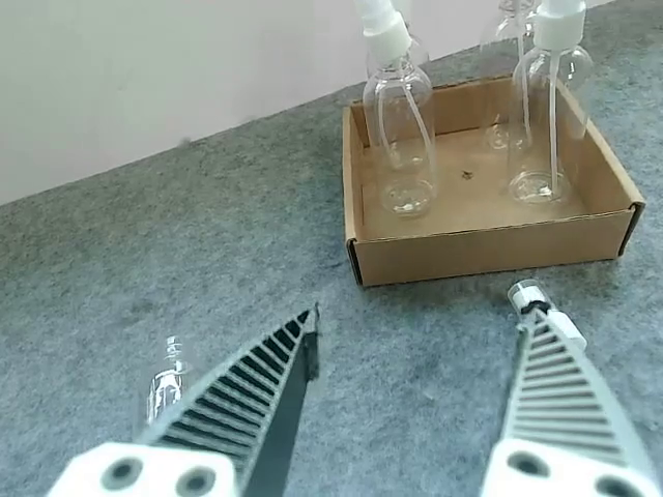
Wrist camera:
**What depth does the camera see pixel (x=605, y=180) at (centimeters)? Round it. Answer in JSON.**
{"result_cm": 26}

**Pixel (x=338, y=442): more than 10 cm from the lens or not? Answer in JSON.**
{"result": true}

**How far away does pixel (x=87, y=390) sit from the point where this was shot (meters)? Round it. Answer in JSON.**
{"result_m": 0.28}

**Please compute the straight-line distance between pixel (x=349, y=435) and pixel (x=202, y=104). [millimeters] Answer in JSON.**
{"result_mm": 335}

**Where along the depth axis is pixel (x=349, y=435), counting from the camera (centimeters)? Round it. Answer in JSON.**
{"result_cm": 23}

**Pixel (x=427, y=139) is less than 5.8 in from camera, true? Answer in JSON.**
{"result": false}

